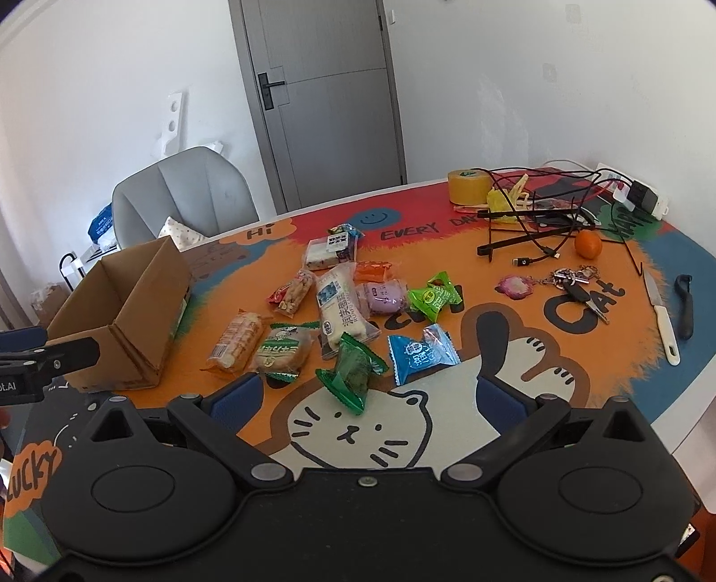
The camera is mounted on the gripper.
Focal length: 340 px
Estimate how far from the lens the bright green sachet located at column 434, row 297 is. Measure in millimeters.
About 340 mm.
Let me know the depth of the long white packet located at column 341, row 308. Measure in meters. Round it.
About 0.34 m.
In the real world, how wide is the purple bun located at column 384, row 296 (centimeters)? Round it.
About 4 cm.
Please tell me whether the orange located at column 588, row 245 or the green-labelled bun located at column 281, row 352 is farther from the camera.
The orange.
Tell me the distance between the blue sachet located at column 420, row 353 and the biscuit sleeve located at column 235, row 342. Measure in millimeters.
About 190 mm.
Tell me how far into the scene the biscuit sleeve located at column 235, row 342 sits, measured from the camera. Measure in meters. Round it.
About 0.33 m.
